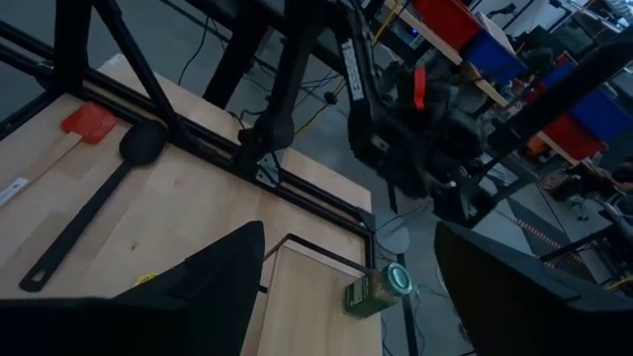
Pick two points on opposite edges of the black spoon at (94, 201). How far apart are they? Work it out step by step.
Physical span ≈ 33.9 cm
Endpoints: (22, 288), (159, 124)
Span in the image = sqrt((159 - 22)^2 + (288 - 124)^2) = 214 px
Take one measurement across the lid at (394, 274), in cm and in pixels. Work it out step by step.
Physical span ≈ 4.4 cm
Endpoints: (389, 263), (405, 294)
Span in the image = sqrt((405 - 389)^2 + (294 - 263)^2) = 35 px
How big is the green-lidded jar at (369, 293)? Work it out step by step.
Physical span ≈ 11.1 cm
Endpoints: (343, 307), (409, 274)
Span in the image = sqrt((409 - 343)^2 + (307 - 274)^2) = 74 px
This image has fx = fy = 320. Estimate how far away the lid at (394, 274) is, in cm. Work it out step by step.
Depth = focal length * physical span / span in the image = 320 * 4.4 / 35 = 40.2 cm
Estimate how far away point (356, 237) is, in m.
0.824
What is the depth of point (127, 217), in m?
0.533
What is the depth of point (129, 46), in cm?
53.5
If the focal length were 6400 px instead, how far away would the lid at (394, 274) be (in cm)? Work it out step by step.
Depth = focal length * physical span / span in the image = 6400 * 4.4 / 35 = 804.6 cm
